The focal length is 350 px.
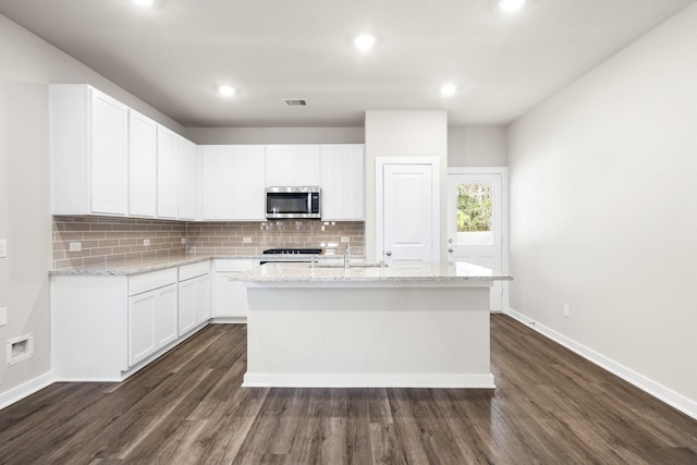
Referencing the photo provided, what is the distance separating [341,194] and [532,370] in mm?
3045

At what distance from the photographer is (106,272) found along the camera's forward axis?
2869 millimetres

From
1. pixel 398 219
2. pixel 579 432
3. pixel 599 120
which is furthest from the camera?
pixel 398 219

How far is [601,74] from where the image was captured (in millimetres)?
3262

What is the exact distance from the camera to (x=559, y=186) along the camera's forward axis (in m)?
3.94

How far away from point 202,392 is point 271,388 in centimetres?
53

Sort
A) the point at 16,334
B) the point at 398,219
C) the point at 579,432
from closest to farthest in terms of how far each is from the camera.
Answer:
1. the point at 579,432
2. the point at 16,334
3. the point at 398,219

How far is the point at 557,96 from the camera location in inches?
156

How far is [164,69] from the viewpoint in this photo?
10.9ft

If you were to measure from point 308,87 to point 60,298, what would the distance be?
300 cm

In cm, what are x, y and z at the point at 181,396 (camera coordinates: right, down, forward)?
(-127, 125, 265)

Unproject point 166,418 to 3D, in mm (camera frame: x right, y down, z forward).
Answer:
(-1224, 1250, 2342)

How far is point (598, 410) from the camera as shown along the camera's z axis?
243 centimetres

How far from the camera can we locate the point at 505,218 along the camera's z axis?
205 inches

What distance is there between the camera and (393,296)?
110 inches

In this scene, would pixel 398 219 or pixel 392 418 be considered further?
pixel 398 219

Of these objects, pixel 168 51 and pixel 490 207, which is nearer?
pixel 168 51

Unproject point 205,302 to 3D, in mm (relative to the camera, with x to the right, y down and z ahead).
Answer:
(-1868, 909, 4551)

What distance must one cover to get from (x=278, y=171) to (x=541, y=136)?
344 centimetres

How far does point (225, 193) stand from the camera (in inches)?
195

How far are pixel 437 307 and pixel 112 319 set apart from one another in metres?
2.67

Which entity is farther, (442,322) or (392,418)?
(442,322)

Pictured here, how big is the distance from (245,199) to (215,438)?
11.1 feet
